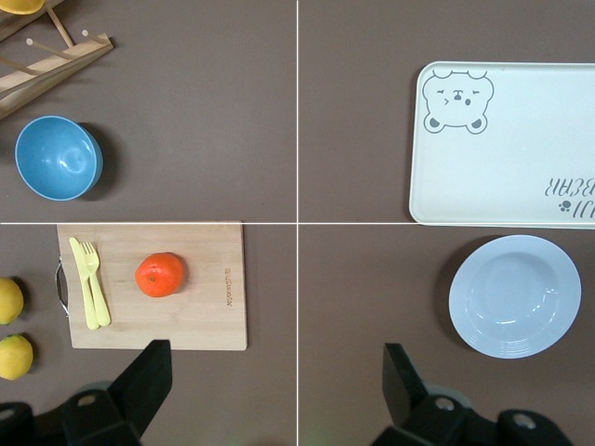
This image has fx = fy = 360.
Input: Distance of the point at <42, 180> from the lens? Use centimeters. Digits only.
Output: 59.9
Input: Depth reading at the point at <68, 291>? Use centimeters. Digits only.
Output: 65.3
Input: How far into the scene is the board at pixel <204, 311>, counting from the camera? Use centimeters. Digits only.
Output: 65.1
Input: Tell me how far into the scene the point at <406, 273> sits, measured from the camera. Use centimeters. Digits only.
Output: 64.1
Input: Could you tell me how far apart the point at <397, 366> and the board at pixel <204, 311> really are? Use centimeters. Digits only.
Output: 57.1
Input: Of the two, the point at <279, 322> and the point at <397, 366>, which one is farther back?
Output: point at <279, 322>
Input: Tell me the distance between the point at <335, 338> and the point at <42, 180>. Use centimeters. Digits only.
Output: 57.6
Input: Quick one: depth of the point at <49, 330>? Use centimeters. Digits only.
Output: 68.2
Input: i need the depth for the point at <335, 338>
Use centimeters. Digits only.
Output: 66.4
